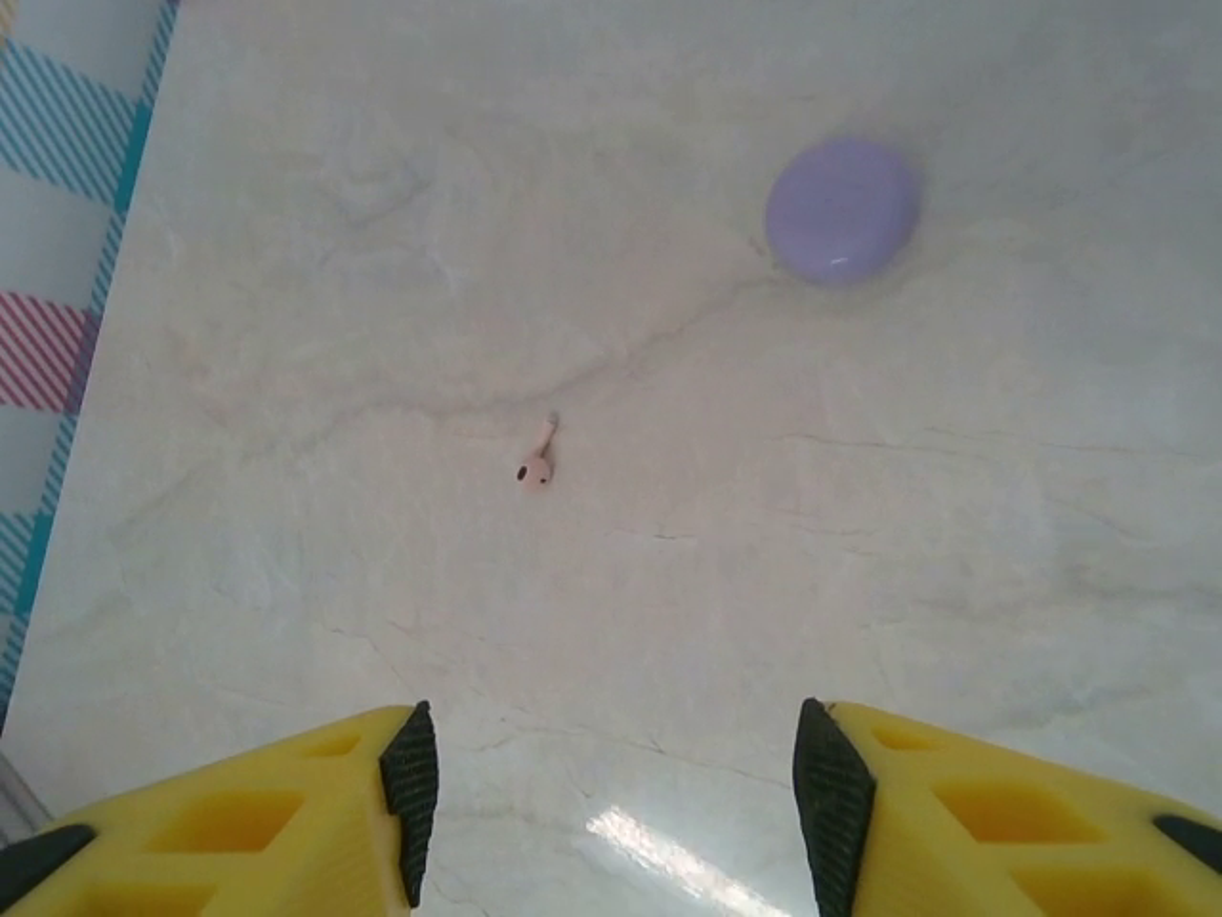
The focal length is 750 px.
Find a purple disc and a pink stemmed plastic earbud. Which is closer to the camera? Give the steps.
Purple disc: pixel (842, 201), depth ≈ 24.9 cm
Pink stemmed plastic earbud: pixel (537, 467), depth ≈ 32.3 cm
Comparison: 24.9 < 32.3
Closer: purple disc
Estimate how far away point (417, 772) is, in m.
0.085
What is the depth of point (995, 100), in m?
0.244
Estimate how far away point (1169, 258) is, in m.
0.214
